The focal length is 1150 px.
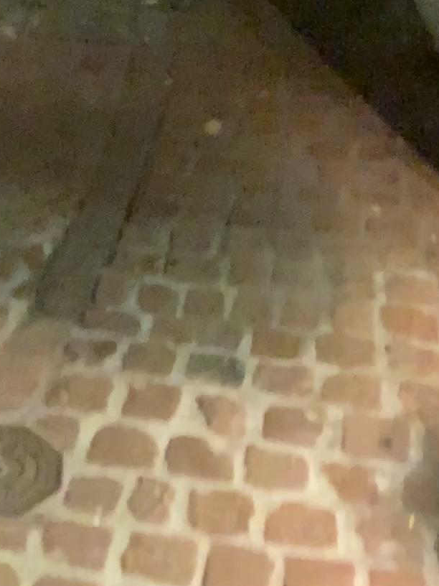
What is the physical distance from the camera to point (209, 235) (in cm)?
229

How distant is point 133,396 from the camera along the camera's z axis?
186 cm

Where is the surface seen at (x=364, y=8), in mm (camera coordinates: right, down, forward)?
(414, -814, 3354)

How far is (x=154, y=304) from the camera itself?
6.80ft

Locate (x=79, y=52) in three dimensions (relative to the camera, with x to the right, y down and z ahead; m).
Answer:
(-0.36, -0.62, 2.93)

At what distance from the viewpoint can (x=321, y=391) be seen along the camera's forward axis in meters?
1.91

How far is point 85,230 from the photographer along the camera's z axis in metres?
2.26

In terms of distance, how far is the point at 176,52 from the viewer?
9.91 ft

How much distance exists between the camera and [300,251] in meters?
2.26

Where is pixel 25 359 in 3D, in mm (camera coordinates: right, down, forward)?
(-325, 111, 1909)

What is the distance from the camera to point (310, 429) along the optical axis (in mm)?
1830

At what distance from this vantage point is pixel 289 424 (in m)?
1.83
